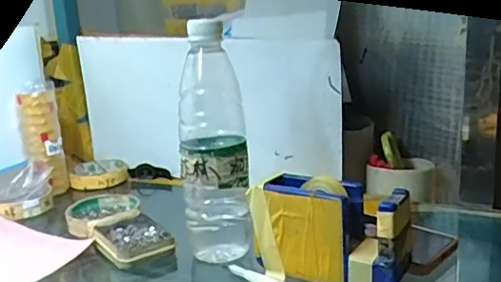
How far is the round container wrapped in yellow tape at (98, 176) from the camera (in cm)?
80.0
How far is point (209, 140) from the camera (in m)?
0.479
